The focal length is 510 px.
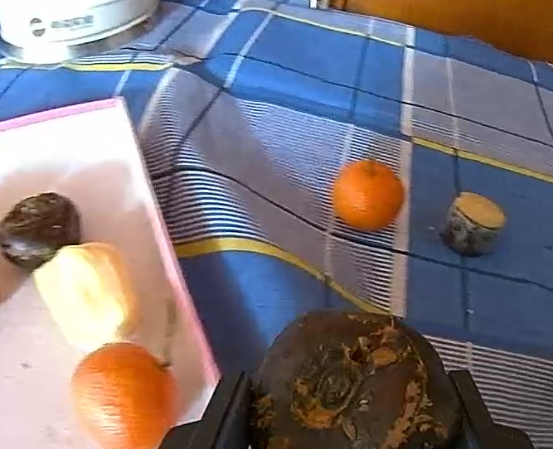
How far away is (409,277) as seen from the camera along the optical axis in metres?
0.262

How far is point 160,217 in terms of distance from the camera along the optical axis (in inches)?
9.00

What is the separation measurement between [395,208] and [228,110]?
137 mm

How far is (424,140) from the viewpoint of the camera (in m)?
0.351

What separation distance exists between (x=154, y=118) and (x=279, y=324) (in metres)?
0.167

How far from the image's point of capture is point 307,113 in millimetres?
351

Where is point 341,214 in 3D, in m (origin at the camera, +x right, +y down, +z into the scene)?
(0.035, -0.006, 0.273)

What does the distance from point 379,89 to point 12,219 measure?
0.288m

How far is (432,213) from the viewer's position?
301mm

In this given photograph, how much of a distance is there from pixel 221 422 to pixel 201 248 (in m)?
0.150

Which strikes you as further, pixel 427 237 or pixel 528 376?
pixel 427 237

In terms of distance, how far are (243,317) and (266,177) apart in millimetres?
106

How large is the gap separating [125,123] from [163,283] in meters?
0.099

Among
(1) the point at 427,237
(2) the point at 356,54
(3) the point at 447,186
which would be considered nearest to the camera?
(1) the point at 427,237

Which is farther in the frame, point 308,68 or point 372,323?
point 308,68

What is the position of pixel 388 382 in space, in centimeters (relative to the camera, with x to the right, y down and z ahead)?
(2.1, 3.0, 9.3)

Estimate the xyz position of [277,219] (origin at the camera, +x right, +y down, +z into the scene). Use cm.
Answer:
(0.0, -0.2, 25.9)

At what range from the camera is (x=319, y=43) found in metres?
0.433

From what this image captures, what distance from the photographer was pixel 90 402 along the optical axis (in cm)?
15.9

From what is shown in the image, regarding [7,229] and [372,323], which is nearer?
[372,323]

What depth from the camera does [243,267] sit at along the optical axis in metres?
0.225

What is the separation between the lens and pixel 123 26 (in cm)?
39.8

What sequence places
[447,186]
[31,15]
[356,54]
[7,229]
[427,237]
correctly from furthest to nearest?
[356,54], [31,15], [447,186], [427,237], [7,229]
